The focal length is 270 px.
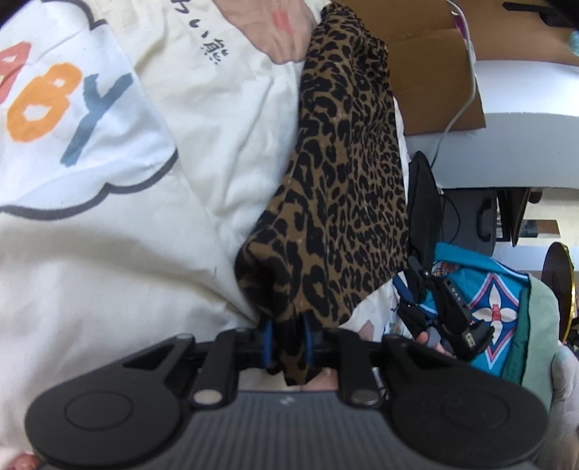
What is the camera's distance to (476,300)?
535 mm

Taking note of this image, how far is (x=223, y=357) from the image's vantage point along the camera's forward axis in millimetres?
79

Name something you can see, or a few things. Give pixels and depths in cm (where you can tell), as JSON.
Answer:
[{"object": "leopard-print garment", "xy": [347, 188]}, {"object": "cream bedsheet", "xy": [109, 275], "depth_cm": 9.2}]

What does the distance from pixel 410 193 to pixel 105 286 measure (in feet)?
1.70

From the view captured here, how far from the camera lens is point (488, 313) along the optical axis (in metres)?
0.50

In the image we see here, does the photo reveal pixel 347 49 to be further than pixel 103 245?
Yes

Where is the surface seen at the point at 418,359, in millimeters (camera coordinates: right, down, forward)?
(45, 36, 79)

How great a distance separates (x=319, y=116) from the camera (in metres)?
0.19

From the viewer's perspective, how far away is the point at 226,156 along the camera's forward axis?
6.05 inches

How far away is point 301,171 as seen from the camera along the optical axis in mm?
182

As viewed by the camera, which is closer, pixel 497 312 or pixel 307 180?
pixel 307 180

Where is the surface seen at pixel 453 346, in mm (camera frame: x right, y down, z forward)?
(250, 139, 328)

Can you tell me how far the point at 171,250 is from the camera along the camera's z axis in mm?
111

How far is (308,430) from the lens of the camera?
0.05m

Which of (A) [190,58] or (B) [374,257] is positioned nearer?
(A) [190,58]

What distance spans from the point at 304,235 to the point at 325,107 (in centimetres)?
11.5

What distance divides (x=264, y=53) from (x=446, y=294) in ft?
1.22

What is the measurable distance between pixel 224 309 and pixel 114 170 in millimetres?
91
